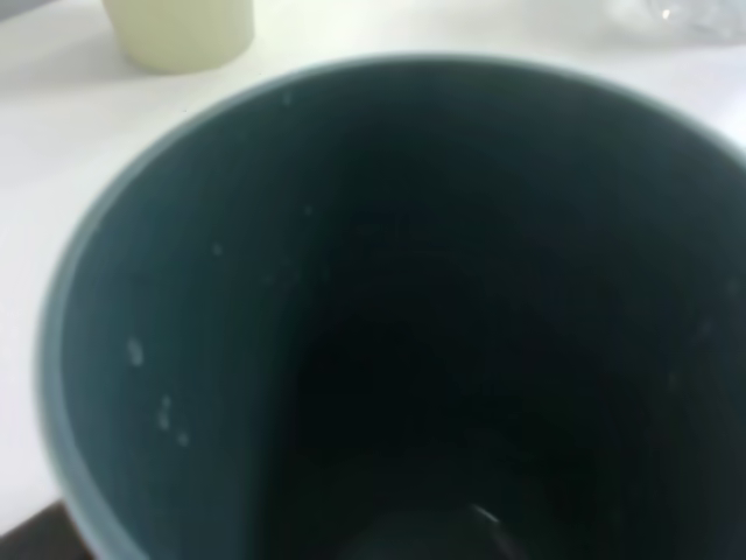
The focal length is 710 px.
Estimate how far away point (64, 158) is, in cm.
28.4
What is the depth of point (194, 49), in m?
0.331
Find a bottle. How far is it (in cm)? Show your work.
Location: (169, 35)
Opposite edges: (118, 36), (252, 36)
Size in pixels = 252 − 118 = 134 px
True size ≈ 6.2 cm
Distance = focal length × true size / size in pixels = 710 × 6.2 / 134 = 32.9 cm
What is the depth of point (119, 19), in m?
0.325
